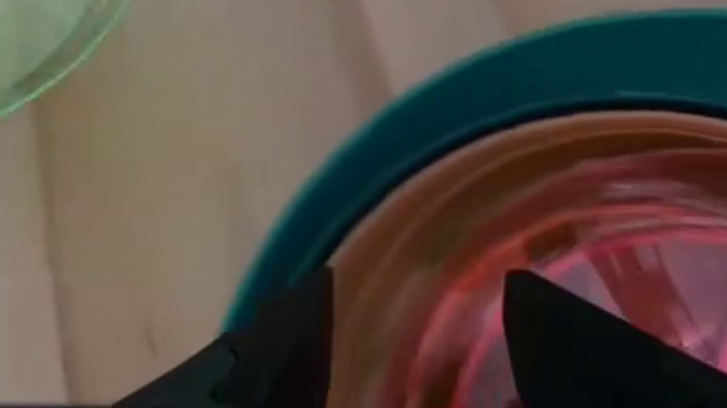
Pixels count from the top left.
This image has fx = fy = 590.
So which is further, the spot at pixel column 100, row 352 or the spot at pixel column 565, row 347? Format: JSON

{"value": "spot at pixel column 100, row 352"}

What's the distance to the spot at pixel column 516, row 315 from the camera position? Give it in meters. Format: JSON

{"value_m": 0.098}

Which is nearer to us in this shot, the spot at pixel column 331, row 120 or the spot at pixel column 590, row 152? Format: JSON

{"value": "spot at pixel column 590, row 152"}

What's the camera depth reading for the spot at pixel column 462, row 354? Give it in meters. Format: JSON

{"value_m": 0.162}

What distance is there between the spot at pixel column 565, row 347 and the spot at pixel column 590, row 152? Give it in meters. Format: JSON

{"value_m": 0.097}

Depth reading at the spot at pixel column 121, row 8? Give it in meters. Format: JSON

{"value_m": 0.248}

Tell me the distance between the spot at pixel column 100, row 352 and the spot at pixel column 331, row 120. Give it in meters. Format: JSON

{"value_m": 0.116}

